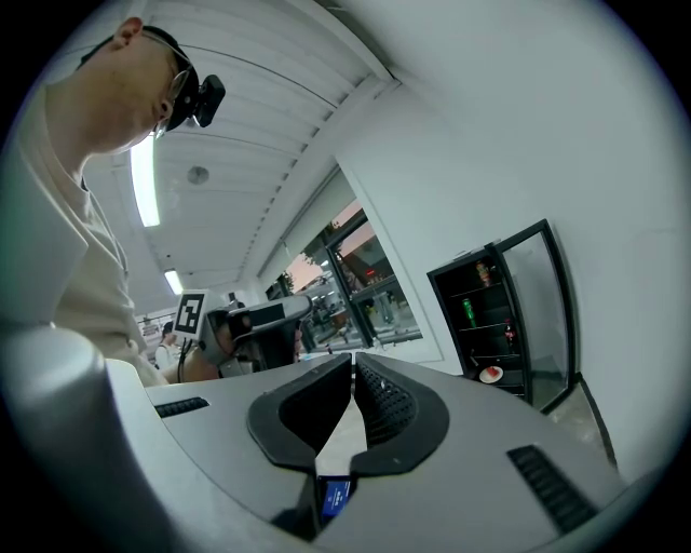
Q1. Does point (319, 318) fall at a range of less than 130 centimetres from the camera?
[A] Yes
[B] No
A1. [B]

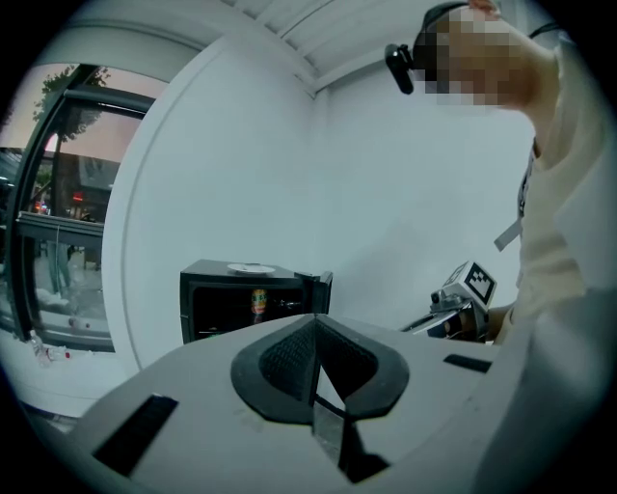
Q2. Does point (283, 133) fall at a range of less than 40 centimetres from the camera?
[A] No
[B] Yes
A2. [A]

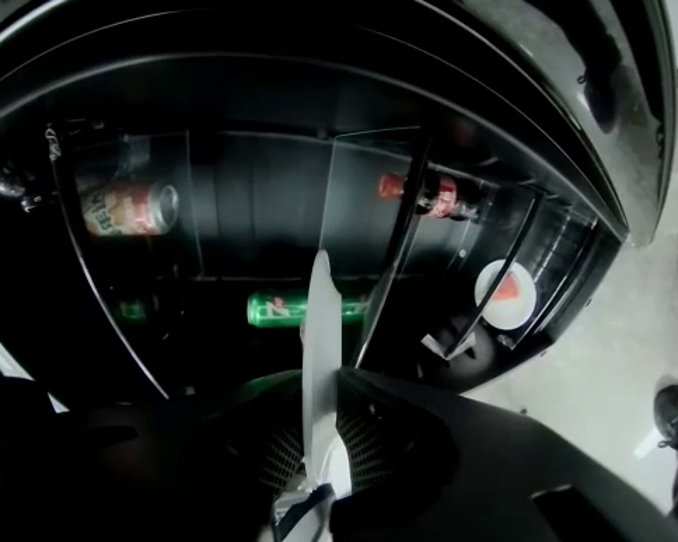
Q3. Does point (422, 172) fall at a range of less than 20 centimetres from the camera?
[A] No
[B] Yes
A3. [B]

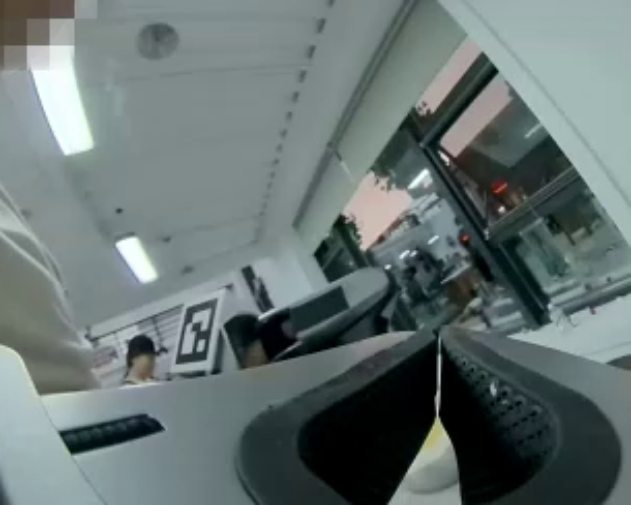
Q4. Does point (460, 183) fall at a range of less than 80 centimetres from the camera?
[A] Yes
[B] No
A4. [B]

